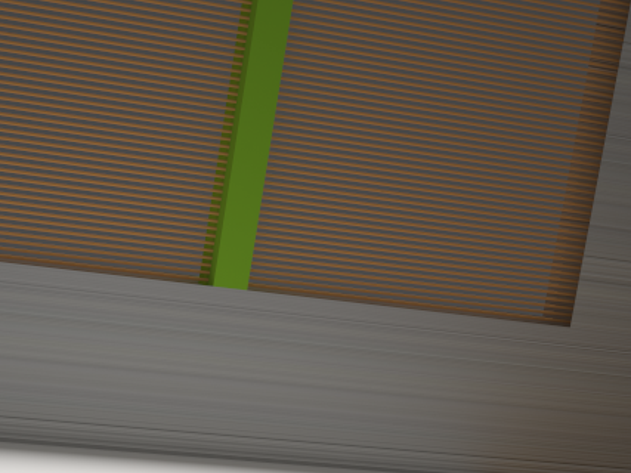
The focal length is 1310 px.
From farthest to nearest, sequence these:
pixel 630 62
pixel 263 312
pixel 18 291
pixel 630 62, pixel 263 312, pixel 18 291

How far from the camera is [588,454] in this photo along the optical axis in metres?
5.57

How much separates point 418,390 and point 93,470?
4.57ft

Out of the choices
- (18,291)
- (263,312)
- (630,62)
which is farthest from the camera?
(630,62)

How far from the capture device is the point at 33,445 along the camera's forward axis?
15.6ft

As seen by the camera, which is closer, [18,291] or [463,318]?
[18,291]

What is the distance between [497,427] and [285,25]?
186cm

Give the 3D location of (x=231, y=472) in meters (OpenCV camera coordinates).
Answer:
(-0.32, 0.88, 4.87)

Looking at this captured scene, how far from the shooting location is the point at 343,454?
5.20 metres

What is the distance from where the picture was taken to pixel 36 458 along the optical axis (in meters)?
4.60

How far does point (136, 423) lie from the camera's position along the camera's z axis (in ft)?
16.1

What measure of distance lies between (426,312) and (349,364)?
0.37m

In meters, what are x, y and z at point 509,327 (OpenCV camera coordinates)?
(0.78, 0.37, 5.36)

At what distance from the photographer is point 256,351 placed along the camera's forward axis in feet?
16.5

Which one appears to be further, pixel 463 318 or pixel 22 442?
pixel 463 318

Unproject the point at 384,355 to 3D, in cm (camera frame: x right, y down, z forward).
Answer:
(27, 47, 519)

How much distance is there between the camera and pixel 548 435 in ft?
18.0

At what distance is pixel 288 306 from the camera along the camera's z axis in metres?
5.03

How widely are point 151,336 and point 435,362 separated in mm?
1170

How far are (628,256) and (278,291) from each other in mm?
1458

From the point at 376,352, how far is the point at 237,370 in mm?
569

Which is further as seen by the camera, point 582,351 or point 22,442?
point 582,351

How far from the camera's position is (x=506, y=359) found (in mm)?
5376
